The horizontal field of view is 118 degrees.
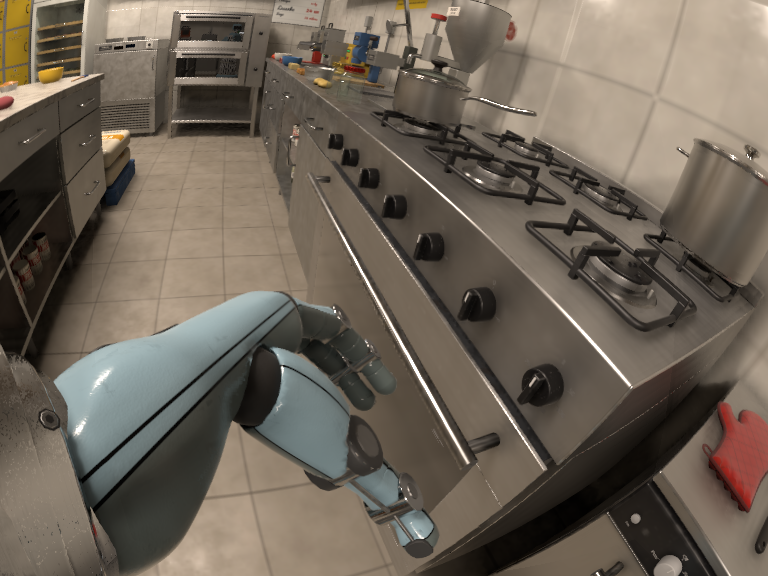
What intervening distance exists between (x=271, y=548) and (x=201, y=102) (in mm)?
4392

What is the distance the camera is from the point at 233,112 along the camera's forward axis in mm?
3580

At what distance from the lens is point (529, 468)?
344mm

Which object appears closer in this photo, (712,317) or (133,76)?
(712,317)

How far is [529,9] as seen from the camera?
1.081 m

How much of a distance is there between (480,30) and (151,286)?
1.670 metres

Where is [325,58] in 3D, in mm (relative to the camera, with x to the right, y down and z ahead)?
(-457, -1791, 2498)

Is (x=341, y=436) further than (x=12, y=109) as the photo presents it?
No

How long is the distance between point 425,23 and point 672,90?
1.537 metres

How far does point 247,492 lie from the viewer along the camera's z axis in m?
0.886

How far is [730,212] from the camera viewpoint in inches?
16.53

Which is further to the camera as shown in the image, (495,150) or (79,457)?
(495,150)

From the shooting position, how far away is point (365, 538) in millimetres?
856

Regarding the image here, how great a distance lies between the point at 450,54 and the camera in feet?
5.186

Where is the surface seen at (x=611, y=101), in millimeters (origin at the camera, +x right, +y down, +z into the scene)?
(687, -564, 878)

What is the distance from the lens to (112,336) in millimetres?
1168

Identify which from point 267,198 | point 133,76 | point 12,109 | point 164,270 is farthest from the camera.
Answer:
point 133,76

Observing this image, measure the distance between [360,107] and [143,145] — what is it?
293.3cm

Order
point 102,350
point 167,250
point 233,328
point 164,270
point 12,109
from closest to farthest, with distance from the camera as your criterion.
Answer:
point 102,350, point 233,328, point 12,109, point 164,270, point 167,250

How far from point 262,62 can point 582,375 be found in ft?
12.274

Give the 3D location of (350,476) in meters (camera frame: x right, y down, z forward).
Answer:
(-0.012, 0.066, 0.119)

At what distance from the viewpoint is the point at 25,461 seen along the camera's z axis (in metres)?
0.028

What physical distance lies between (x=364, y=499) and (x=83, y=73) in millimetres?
4273
